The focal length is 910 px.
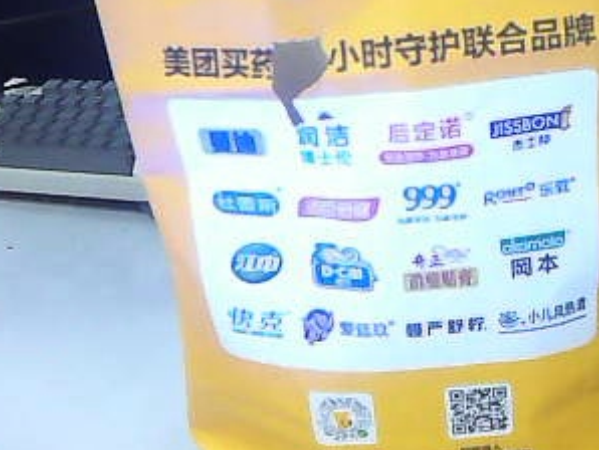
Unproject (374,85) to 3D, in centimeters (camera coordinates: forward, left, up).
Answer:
(23.3, -1.9, 3.6)

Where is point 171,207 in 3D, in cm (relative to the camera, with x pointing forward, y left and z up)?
(27.6, 3.8, 0.5)

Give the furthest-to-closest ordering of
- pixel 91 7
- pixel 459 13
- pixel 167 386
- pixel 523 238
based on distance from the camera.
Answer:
pixel 91 7, pixel 167 386, pixel 523 238, pixel 459 13

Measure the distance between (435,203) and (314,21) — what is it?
6.0 centimetres

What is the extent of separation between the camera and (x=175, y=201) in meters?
0.274

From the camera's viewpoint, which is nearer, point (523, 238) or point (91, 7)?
point (523, 238)

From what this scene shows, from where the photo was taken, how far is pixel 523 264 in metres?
0.257

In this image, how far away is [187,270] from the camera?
286 millimetres

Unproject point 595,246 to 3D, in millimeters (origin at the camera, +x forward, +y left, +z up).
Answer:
(257, -84, -6)

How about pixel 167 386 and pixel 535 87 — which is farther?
pixel 167 386

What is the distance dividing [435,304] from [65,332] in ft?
1.045

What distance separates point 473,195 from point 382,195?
0.97 inches

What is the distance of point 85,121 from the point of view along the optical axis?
72.1cm

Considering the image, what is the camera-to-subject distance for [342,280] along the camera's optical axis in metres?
0.266

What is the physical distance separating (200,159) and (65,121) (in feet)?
1.623

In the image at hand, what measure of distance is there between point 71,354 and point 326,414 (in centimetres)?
25.4

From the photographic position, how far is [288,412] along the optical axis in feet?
0.983

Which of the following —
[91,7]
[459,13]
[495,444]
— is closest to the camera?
[459,13]

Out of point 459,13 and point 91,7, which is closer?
point 459,13

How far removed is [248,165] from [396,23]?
0.060m

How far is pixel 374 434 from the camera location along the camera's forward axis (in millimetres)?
293

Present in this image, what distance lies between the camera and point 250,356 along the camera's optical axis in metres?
0.293

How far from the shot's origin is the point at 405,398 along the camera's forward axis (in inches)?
11.15
